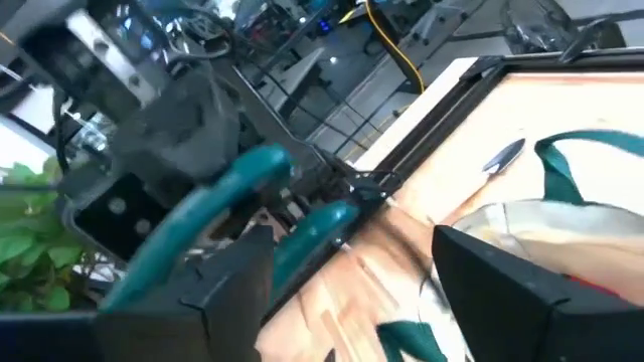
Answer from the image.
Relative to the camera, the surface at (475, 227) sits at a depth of 229 mm.
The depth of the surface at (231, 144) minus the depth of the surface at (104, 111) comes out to -20 mm.
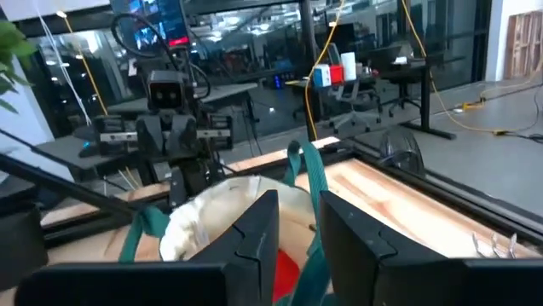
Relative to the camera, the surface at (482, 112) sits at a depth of 3302 mm.
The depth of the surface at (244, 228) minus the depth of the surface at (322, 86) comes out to -2186 mm.
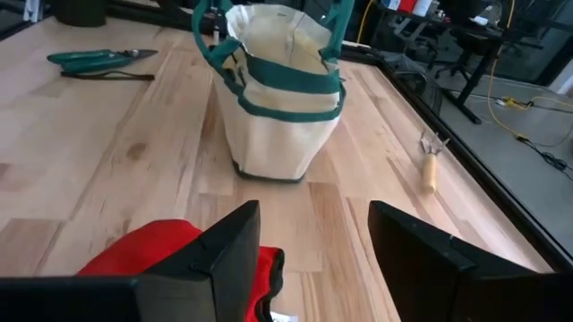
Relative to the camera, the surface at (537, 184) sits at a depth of 2237 mm.
